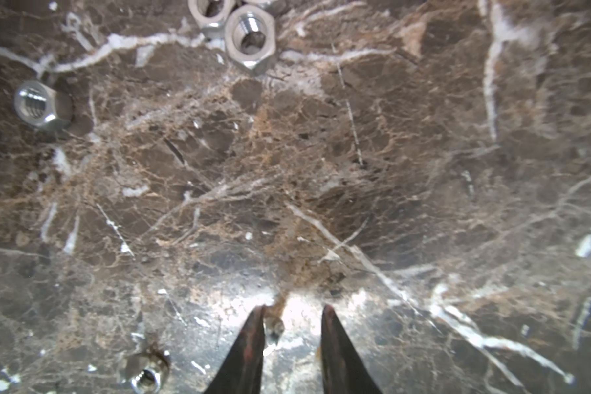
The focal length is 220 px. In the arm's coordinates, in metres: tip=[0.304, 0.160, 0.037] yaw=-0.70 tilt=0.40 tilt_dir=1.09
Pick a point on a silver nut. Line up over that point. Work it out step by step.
Silver nut: at (42, 104)
Spot straight below the gripper: (297, 288)
Error right in the picture ≈ -0.139 m
Error up in the picture ≈ 0.094 m
Picture right, in the arm's axes = (cos(yaw), sin(yaw)) = (cos(-0.70), sin(-0.70)) = (0.765, -0.644)
Picture up, in the arm's axes = (-sin(yaw), cos(yaw)) = (0.644, 0.765)
Move = error right × picture right + error up × picture up = -0.139 × (0.765, -0.644) + 0.094 × (0.644, 0.765) = (-0.046, 0.161) m
Target = tip + move = (0.304, 0.160) + (-0.046, 0.161) = (0.258, 0.321) m
Length of the move = √((-0.046)² + 0.161²) = 0.167 m
Lined up to begin with (within 0.02 m)? 0.167 ≥ 0.02, so no
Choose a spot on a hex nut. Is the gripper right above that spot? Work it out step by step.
Hex nut: at (215, 14)
Spot straight below the gripper: (297, 288)
Error right in the picture ≈ -0.043 m
Error up in the picture ≈ 0.135 m
Picture right, in the arm's axes = (cos(yaw), sin(yaw)) = (cos(-0.70), sin(-0.70)) = (0.765, -0.644)
Picture up, in the arm's axes = (-sin(yaw), cos(yaw)) = (0.644, 0.765)
Move = error right × picture right + error up × picture up = -0.043 × (0.765, -0.644) + 0.135 × (0.644, 0.765) = (0.054, 0.131) m
Target = tip + move = (0.304, 0.160) + (0.054, 0.131) = (0.358, 0.291) m
Length of the move = √(0.054² + 0.131²) = 0.142 m
Lined up (within 0.02 m)? 0.142 ≥ 0.02, so no
